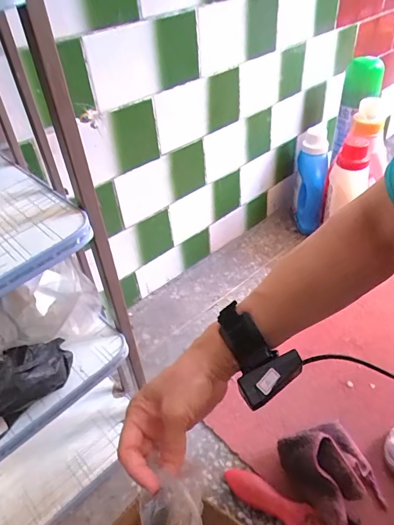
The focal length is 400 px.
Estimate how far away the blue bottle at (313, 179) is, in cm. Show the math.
Opposite edges: (315, 125), (307, 235)
Real size ≈ 26.9 cm
Apparent size = √((315 - 307)² + (235 - 125)²) = 110 px
Distance from the camera = focal length · real size / apparent size = 400 · 26.9 / 110 = 97.8 cm
